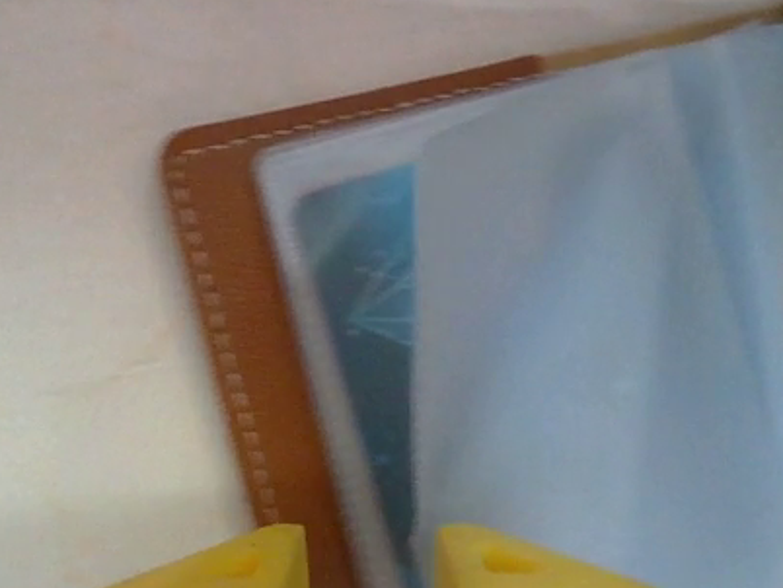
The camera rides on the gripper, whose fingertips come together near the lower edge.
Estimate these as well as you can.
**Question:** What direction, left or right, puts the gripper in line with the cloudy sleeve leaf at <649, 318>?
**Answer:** right

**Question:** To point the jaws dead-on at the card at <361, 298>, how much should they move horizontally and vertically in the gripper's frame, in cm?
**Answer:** 0.1 cm left and 2.1 cm up

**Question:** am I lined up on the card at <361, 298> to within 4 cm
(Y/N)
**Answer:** Y

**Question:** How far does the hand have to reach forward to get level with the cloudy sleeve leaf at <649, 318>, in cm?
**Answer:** 3.5 cm

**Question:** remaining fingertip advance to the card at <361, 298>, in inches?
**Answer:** 1.2 in

